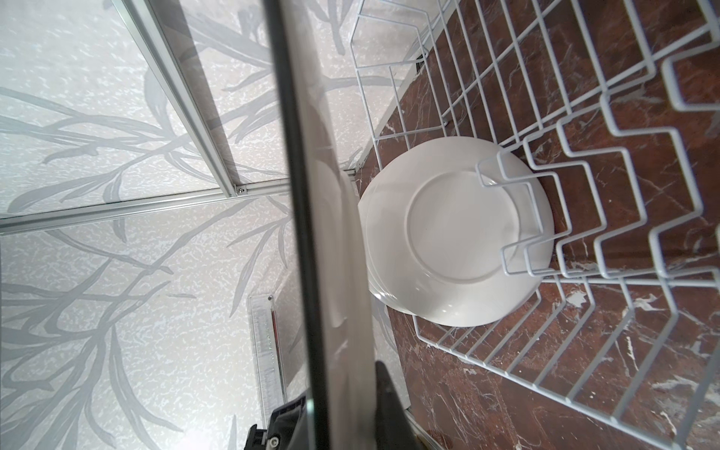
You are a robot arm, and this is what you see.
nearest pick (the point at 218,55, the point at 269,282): the point at 218,55
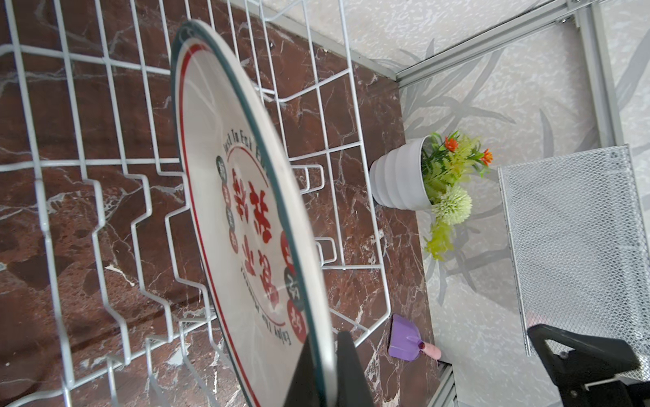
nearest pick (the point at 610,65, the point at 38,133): the point at 38,133
